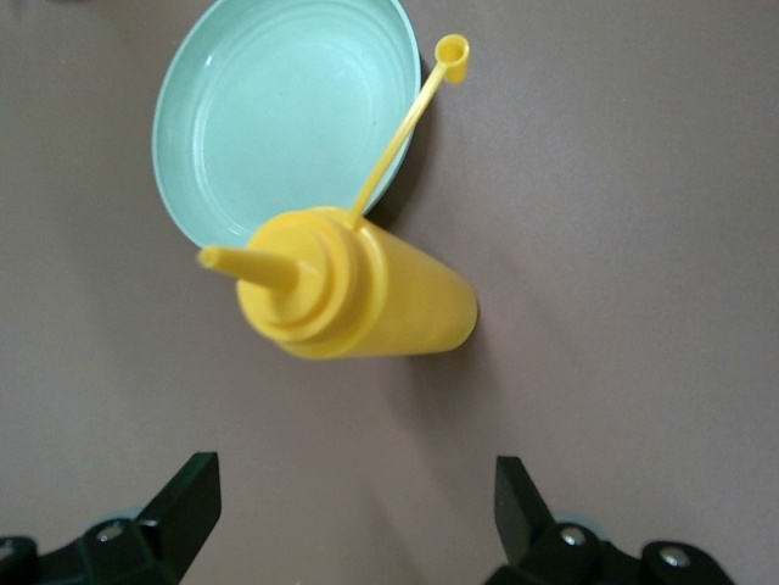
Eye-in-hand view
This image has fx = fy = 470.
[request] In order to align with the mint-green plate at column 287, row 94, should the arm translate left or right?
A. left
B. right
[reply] A
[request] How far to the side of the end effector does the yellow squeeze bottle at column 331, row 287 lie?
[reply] 6 millimeters left
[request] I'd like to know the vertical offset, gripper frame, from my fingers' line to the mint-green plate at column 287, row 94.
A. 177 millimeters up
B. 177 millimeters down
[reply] A
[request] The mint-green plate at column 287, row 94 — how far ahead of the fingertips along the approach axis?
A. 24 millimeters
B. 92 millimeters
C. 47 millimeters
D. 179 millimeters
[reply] D
